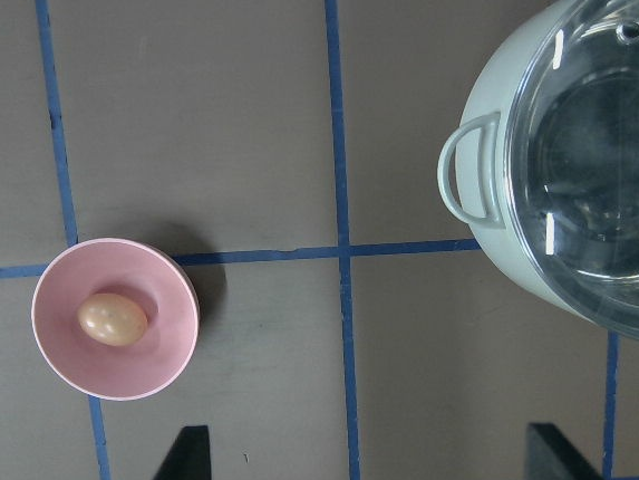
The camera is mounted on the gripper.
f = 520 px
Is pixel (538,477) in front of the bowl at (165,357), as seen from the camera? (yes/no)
yes
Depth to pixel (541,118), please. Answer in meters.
0.385 meters
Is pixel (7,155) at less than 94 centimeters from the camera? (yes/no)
yes
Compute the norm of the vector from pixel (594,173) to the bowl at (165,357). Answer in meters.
0.384 meters
